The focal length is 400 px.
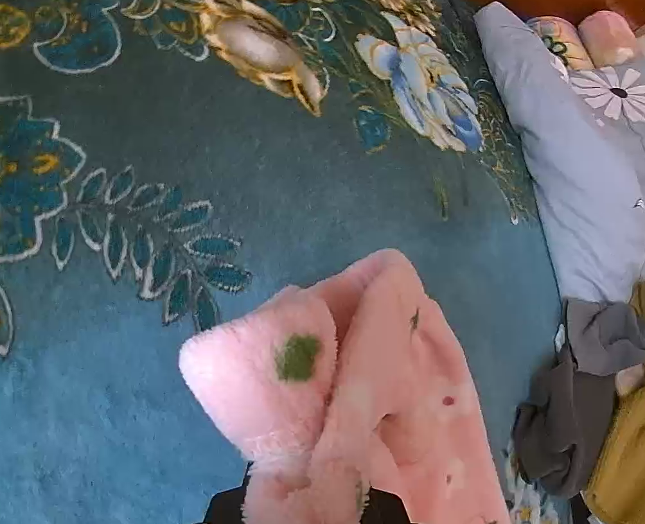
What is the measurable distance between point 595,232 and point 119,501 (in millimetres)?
568

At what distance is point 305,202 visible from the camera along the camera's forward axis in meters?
0.234

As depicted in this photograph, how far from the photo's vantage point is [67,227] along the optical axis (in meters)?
0.145

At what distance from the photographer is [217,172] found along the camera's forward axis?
203mm

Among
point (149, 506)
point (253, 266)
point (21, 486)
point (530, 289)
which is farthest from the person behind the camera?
point (530, 289)

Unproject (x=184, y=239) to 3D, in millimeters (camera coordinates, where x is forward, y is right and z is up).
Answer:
(179, -64, 12)

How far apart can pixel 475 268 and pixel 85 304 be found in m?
0.305

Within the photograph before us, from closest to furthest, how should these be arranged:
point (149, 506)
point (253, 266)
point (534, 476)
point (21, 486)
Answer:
point (21, 486) < point (149, 506) < point (253, 266) < point (534, 476)

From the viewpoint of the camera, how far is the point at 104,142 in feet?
0.550

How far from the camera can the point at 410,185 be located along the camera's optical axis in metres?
0.309

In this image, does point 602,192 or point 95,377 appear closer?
point 95,377

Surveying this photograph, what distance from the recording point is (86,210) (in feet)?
0.500

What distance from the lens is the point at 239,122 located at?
224 millimetres

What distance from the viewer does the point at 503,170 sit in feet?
1.489

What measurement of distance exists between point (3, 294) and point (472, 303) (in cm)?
32.3

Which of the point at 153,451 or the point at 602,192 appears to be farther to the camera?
the point at 602,192

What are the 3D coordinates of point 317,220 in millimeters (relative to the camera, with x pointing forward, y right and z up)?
(234, -3, 25)

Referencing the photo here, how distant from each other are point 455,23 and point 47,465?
72.7cm

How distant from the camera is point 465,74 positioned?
0.484 m

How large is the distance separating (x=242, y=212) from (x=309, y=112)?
4.19 inches

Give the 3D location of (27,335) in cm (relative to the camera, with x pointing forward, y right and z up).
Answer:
(12.1, -11.5, -2.2)

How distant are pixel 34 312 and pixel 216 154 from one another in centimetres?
12.4

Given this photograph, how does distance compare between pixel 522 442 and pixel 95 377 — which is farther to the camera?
pixel 522 442
